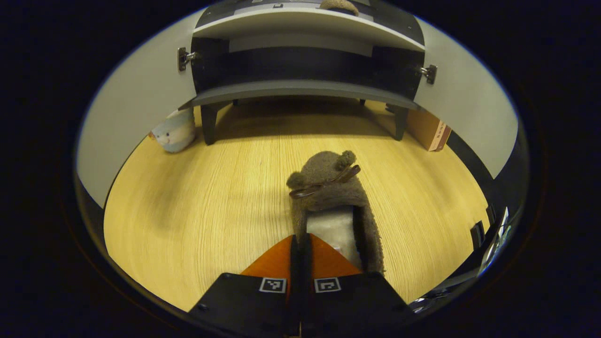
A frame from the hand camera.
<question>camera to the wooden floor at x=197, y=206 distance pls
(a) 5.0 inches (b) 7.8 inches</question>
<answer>b</answer>
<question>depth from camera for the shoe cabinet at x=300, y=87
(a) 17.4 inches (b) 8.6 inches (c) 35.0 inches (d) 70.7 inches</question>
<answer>b</answer>
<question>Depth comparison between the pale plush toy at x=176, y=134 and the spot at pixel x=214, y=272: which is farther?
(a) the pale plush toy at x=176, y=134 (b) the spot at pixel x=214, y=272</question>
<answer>a</answer>
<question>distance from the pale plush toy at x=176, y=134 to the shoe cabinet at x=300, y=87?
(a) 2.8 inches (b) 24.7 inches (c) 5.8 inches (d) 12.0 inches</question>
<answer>d</answer>
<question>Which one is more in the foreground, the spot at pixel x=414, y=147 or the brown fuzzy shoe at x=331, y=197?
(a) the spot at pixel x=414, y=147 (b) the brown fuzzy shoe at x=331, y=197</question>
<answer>b</answer>
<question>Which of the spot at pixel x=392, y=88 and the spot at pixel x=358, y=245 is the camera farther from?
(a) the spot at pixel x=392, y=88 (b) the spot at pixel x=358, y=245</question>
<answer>a</answer>
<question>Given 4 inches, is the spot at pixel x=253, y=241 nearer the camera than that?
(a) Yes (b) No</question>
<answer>b</answer>
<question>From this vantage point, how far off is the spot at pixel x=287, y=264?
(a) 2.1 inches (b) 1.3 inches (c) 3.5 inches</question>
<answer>c</answer>
